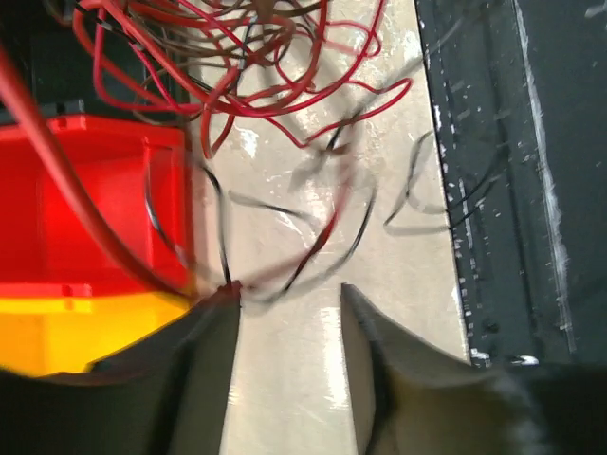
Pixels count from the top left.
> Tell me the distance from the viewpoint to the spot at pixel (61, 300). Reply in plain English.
The camera is separated from the spot at pixel (61, 300) by 0.244 meters.
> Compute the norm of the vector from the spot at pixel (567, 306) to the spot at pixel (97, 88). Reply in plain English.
Straight-line distance, the spot at pixel (567, 306) to the spot at pixel (97, 88): 0.411 meters.
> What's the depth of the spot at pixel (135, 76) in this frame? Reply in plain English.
As far as I can tell, the spot at pixel (135, 76) is 0.320 meters from the camera.
